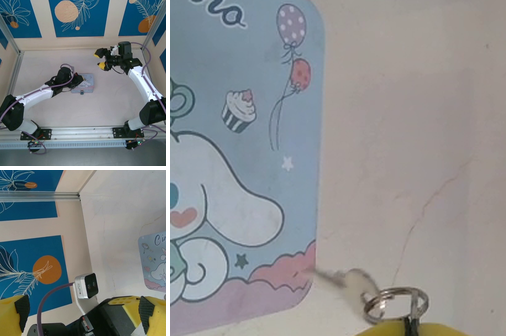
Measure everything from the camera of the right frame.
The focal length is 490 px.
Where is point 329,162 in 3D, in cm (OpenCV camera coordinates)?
(-0.5, -0.4, 32.8)

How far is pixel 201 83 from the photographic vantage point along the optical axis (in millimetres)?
170

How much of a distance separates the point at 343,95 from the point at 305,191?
5.75 inches

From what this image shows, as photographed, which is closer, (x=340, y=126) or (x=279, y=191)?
(x=279, y=191)

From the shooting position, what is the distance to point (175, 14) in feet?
0.533

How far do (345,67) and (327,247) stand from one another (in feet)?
0.405

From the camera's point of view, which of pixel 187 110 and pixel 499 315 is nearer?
pixel 187 110

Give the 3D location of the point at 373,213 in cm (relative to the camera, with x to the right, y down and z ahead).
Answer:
(2.7, 3.4, 36.2)

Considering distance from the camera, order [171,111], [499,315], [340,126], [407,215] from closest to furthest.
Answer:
[171,111], [340,126], [407,215], [499,315]

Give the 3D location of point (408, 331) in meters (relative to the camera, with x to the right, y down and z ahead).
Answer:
(0.013, 0.029, 0.084)

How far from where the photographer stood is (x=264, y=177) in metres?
0.190

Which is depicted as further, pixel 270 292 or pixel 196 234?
pixel 270 292

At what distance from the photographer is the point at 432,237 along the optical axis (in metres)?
0.425

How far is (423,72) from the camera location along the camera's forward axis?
415 millimetres

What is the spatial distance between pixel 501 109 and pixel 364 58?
0.820ft

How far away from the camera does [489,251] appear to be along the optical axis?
0.514 meters

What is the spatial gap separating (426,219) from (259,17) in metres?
0.273

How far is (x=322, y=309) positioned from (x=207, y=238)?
0.167m

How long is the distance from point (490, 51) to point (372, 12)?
21.0cm

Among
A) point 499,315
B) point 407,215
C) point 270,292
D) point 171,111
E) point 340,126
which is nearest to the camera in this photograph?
point 171,111

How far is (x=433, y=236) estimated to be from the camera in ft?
1.400

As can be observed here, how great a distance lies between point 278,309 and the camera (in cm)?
19.6

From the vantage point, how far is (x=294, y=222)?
201 mm
